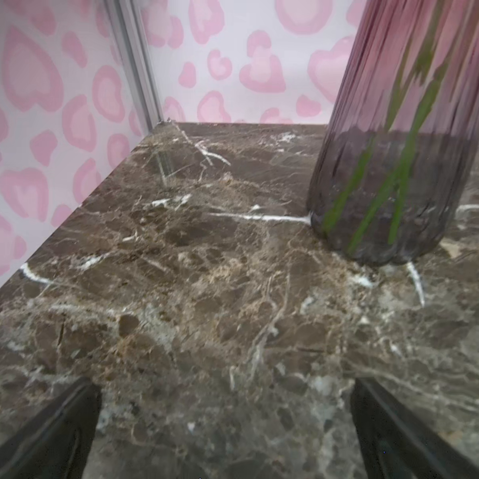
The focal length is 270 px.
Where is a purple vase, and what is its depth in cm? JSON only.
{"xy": [398, 157], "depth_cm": 15.4}
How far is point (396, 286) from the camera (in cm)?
19.3
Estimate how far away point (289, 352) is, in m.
0.169
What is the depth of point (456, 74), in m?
0.129
